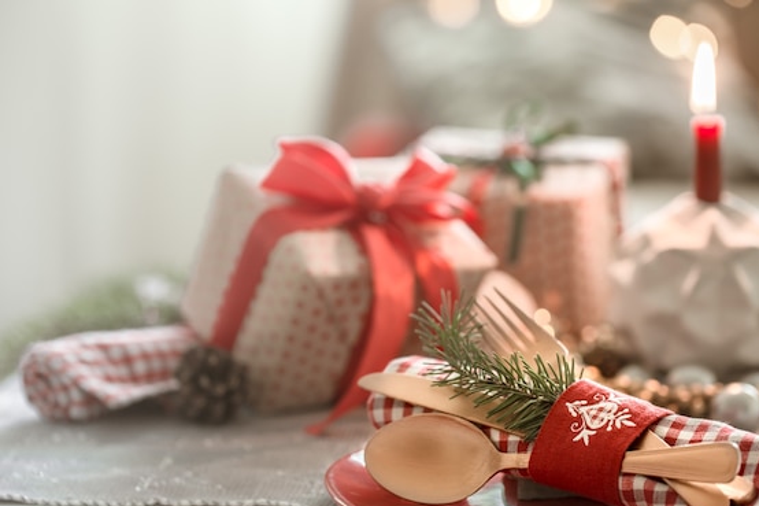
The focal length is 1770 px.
Any idea how wide the wooden spoon seen at [463, 462] is? Approximately 0.036 m
Would you mind estimating how wide the wrapped present seen at [328, 268] is? Approximately 0.176 m
Check whether the width of the red checkered napkin seen at [102, 370] is under 0.023 m. Answer yes or no. No
How long do you think the wooden spoon seen at [463, 462] is? Approximately 0.172 m
